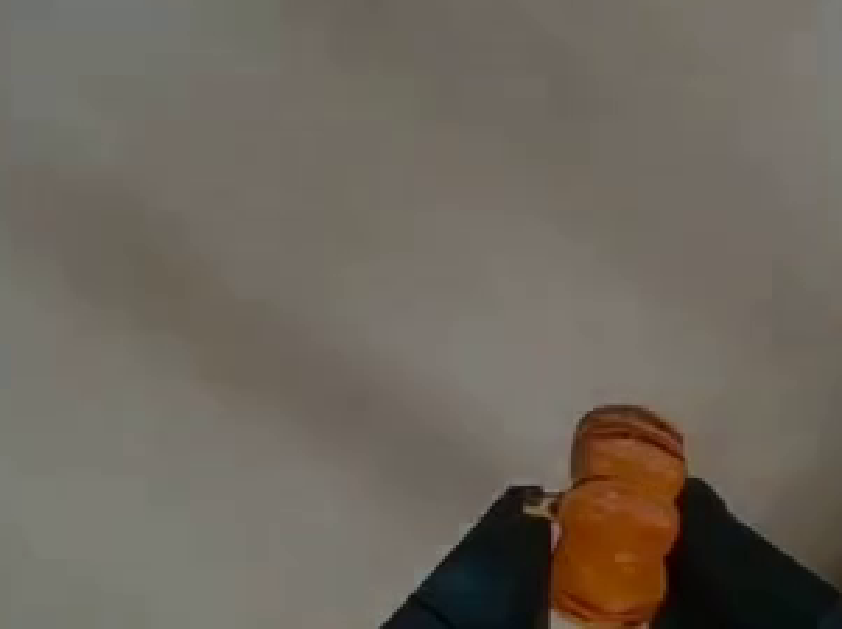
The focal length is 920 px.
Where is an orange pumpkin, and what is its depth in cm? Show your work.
Position in the image: (619, 518)
Endpoints: (549, 506), (678, 532)
Apparent size = √((678 - 549)² + (532 - 506)²) = 132 px
Actual size ≈ 1.3 cm
Distance = focal length · actual size / apparent size = 920 · 1.3 / 132 = 9.1 cm
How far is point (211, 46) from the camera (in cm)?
14.6
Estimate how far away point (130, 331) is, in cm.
15.9
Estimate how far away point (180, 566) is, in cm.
17.6
